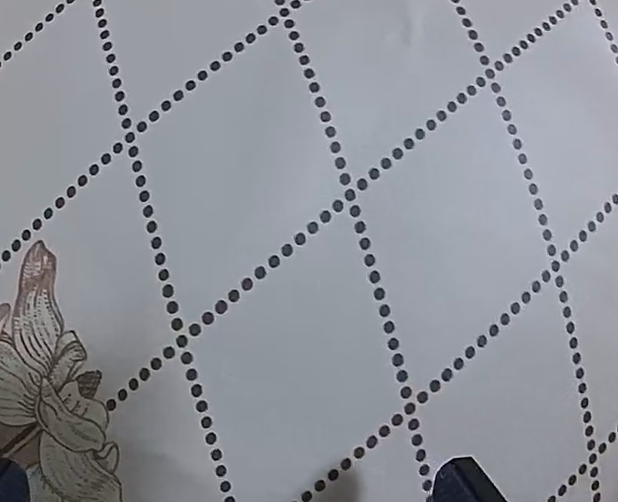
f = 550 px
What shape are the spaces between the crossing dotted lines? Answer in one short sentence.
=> They are diamond-shaped.
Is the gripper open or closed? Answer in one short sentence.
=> The gripper looks open.
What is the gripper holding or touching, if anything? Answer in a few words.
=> Nothing that can be seen.
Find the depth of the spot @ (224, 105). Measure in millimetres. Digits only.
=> 173
